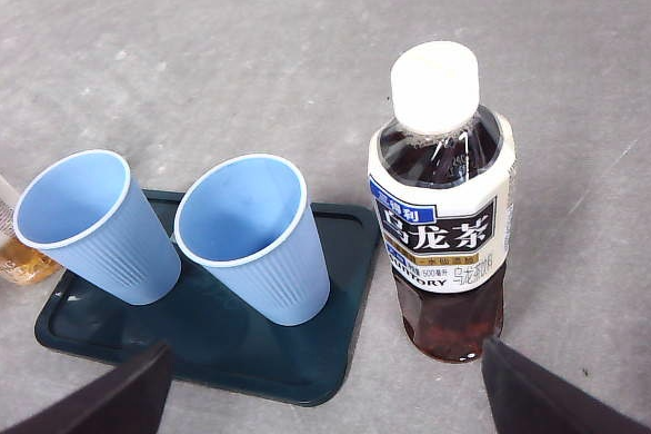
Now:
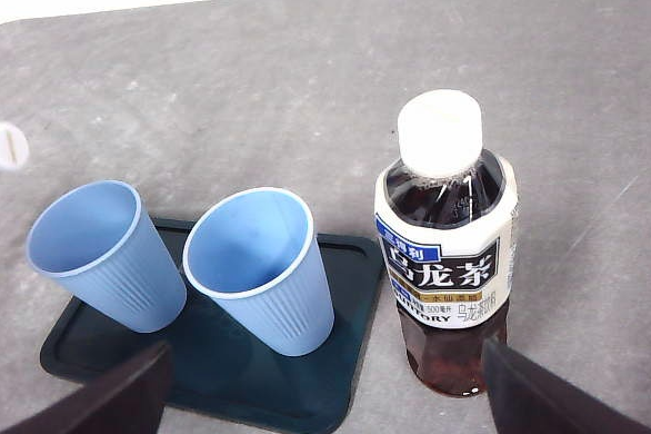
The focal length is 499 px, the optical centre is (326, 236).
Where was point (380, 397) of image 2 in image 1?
[377, 365]
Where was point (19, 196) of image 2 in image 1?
[8, 170]
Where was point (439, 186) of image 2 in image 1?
[434, 144]
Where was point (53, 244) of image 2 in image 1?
[43, 216]
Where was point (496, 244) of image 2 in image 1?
[492, 203]
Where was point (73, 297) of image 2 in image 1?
[66, 270]
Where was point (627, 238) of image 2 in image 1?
[626, 202]
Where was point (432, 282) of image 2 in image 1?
[428, 244]
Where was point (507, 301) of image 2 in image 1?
[504, 264]
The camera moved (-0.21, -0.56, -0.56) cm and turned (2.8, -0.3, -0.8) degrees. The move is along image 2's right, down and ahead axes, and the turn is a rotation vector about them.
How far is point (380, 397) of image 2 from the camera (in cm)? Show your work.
In image 1: (377, 365)
Lens distortion: small
Corrected for the turn = (377, 365) rotated by (-2.8, 0.3, 0.8) degrees = (378, 392)
Shift in y = 392 - 397 = -5 px, too small to triangulate
Depth by eye ≈ 33.6 cm
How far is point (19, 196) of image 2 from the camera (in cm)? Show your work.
In image 1: (8, 170)
Lens distortion: small
Corrected for the turn = (8, 170) rotated by (-2.8, 0.3, 0.8) degrees = (14, 190)
Shift in y = 190 - 196 = -6 px, too small to triangulate
Depth by eye ≈ 55.7 cm
